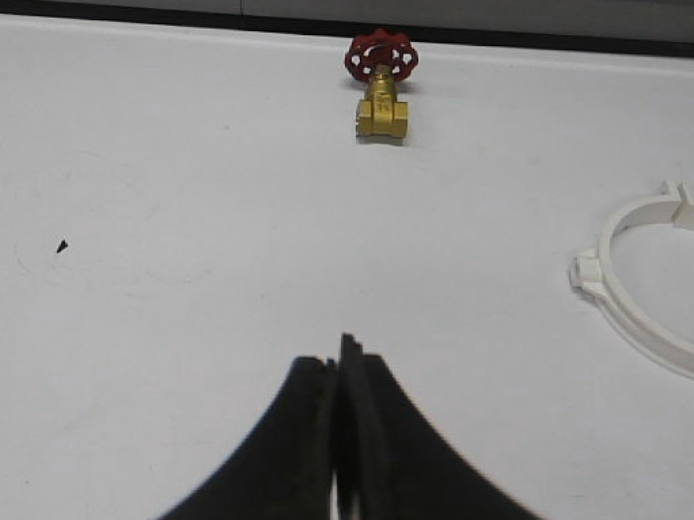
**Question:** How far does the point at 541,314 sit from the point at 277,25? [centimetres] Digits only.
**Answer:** 31.6

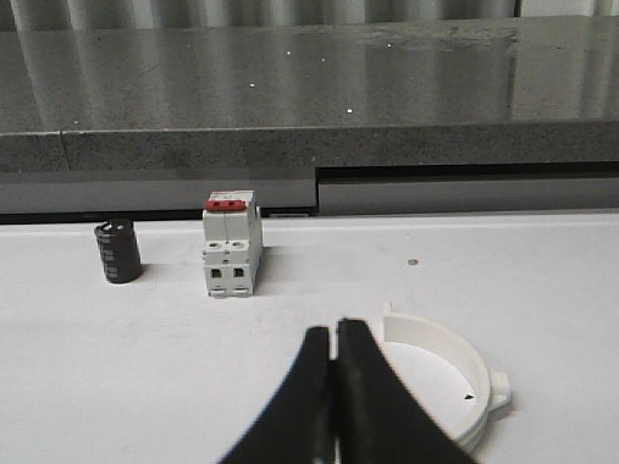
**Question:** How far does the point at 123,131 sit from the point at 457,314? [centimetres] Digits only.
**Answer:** 33.6

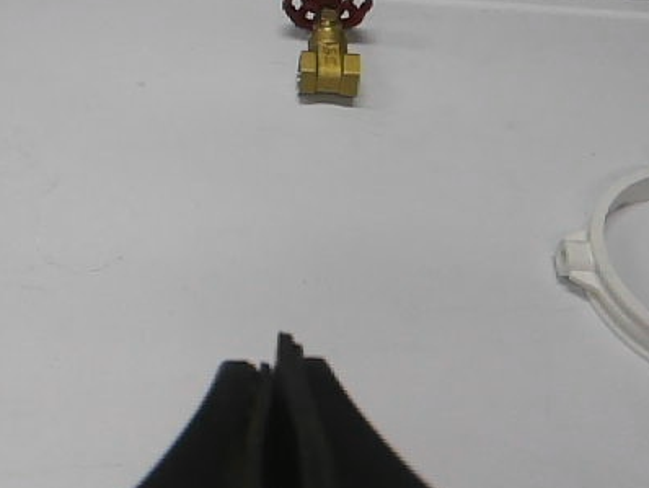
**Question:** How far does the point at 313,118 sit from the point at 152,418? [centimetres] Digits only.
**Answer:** 20.0

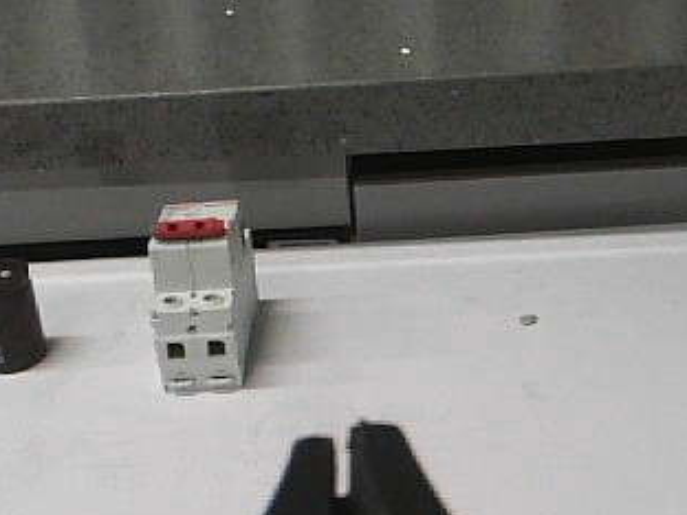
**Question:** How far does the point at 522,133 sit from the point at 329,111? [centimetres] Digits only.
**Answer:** 9.9

